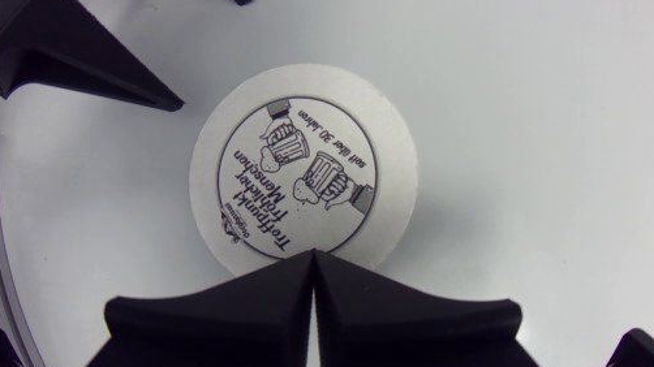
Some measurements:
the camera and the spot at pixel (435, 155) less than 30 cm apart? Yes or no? Yes
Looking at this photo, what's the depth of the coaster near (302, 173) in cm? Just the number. 12.4
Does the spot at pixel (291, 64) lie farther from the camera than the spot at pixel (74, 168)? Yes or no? No
